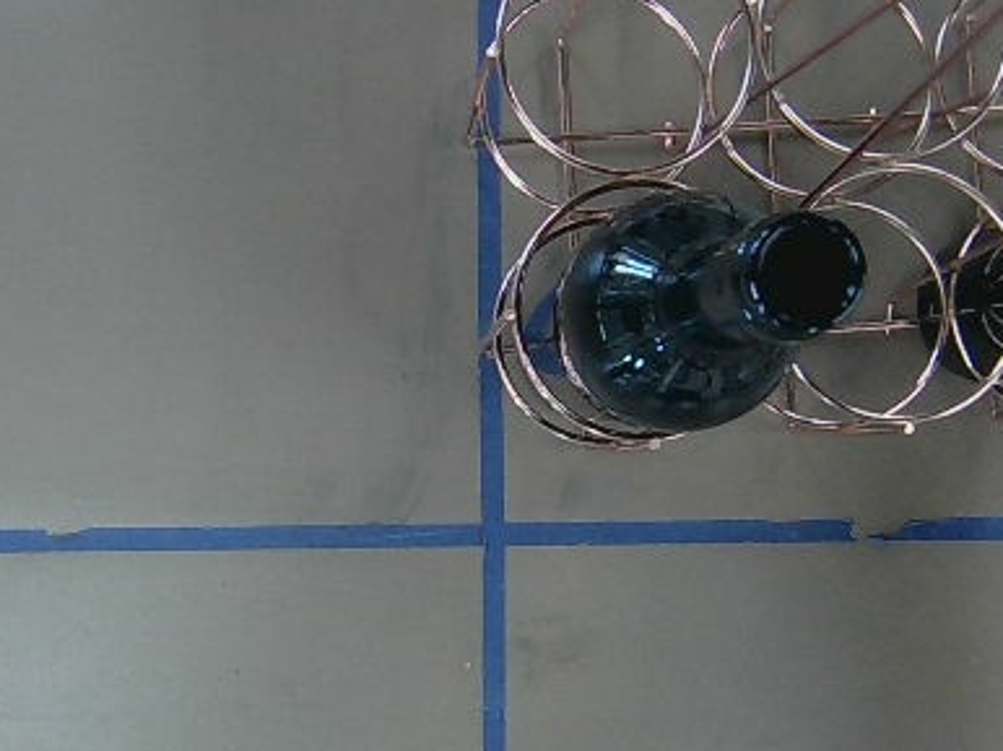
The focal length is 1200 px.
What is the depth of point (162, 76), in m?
0.508
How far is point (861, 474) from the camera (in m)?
0.516
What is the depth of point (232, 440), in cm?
51.2
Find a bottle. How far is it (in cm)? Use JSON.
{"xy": [687, 300], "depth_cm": 31.5}
